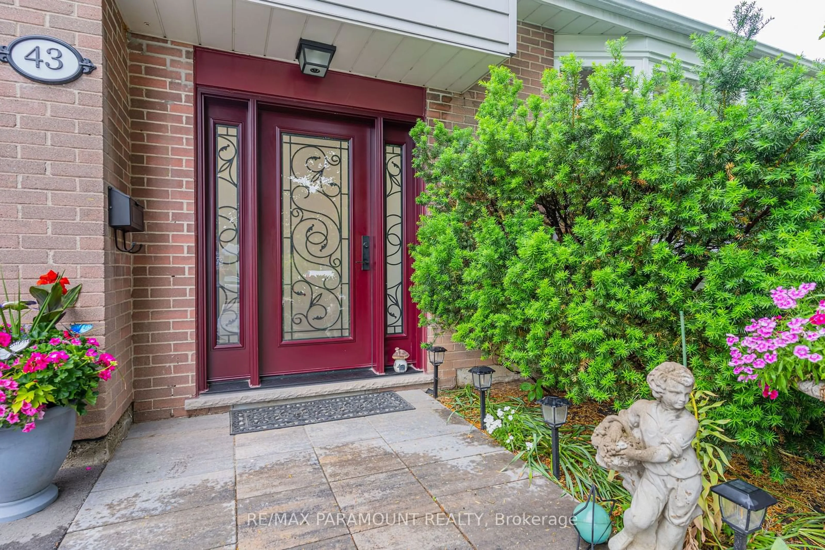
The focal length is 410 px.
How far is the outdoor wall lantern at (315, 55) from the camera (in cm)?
280.9
